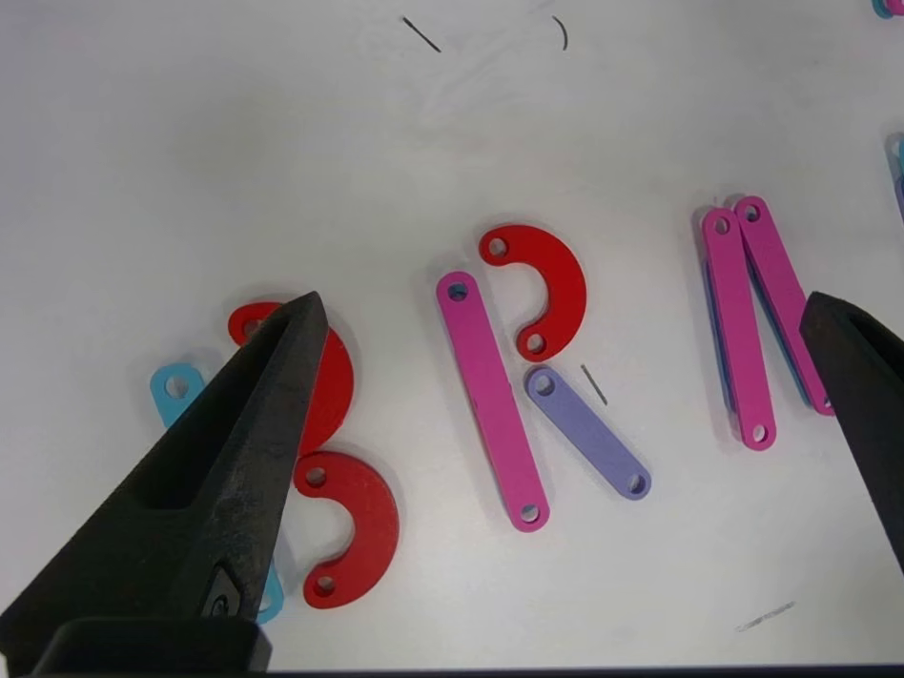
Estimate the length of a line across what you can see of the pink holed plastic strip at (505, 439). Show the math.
Real span ≈ 13.1 cm
Opposite edges: (450, 273), (535, 530)
Span in the image = √((535 − 450)² + (530 − 273)²) = 271 px
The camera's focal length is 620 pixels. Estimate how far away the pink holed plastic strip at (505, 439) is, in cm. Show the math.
Distance from the camera = focal length × real span / span in the image = 620 × 13.1 / 271 = 30.0 cm
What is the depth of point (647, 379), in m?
0.324
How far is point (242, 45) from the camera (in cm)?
27.6
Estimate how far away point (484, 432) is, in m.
0.294
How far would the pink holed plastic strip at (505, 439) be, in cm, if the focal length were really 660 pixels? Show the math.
Distance from the camera = focal length × real span / span in the image = 660 × 13.1 / 271 = 31.9 cm
